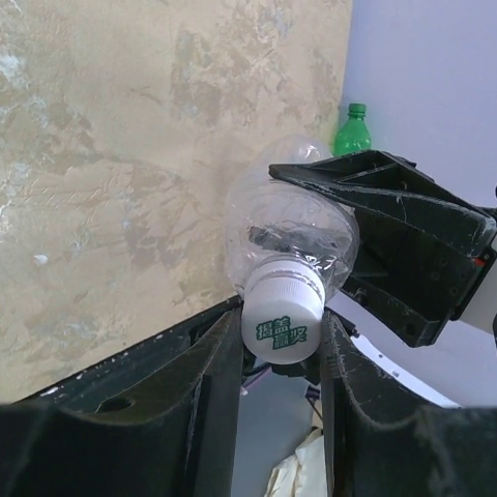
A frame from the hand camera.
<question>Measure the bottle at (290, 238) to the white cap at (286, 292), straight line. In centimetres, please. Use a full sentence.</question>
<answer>From the bottle at (290, 238) to the white cap at (286, 292) it is 3.8 cm.</answer>
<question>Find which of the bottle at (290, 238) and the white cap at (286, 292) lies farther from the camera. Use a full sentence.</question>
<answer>Between the bottle at (290, 238) and the white cap at (286, 292), the object deeper in the scene is the bottle.</answer>
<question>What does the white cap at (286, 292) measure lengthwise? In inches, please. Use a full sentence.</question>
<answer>The span of the white cap at (286, 292) along its longest direction is 1.5 in.</answer>
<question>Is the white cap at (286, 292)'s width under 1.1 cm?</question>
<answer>nope</answer>
